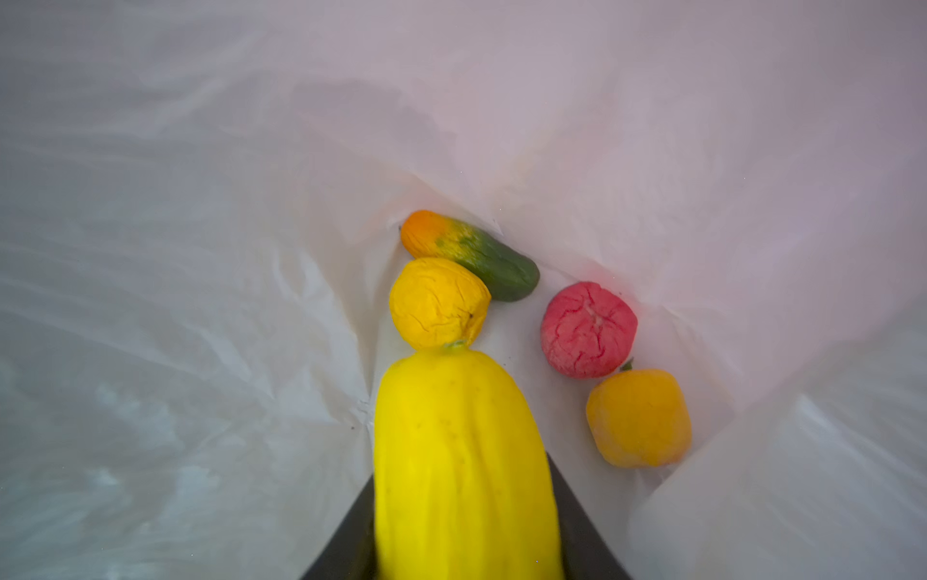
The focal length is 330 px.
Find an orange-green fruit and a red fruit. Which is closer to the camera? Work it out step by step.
Orange-green fruit: at (469, 254), depth ≈ 26.4 cm
Red fruit: at (587, 329), depth ≈ 23.7 cm
Compare the depths: 23.7 < 26.4
Closer to the camera: red fruit
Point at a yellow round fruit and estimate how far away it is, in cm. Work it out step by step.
Pixel: (438, 303)
Edges: (390, 289), (483, 323)
Apparent size = √((483 − 390)² + (323 − 289)²) = 99 px
Physical size ≈ 7.4 cm
Depth = focal length × physical size / apparent size = 330 × 7.4 / 99 = 24.7 cm
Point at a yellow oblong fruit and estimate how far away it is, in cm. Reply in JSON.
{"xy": [462, 441], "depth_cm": 7.2}
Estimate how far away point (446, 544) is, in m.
0.06
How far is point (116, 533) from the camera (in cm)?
18.6
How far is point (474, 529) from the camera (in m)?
0.06
